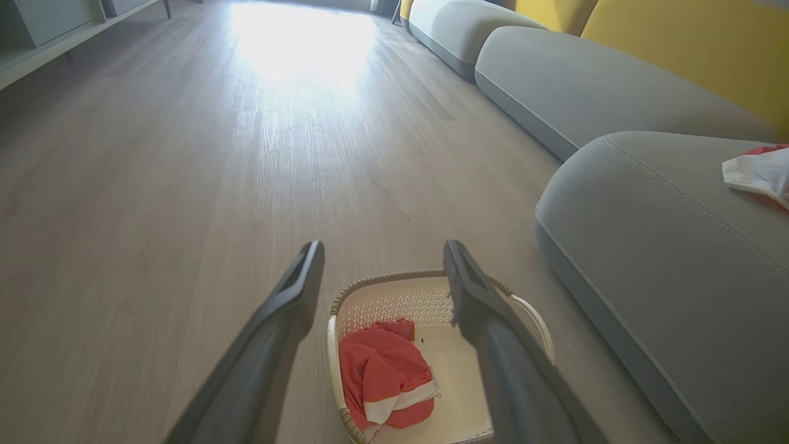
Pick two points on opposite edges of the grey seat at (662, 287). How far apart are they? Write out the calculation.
Physical span ~ 49.6 cm
Edges: (662, 134), (662, 417)
Apparent span = 417 - 134 = 283 px
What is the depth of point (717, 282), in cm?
38.7
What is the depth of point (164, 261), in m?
0.60
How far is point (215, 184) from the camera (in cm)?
78.6
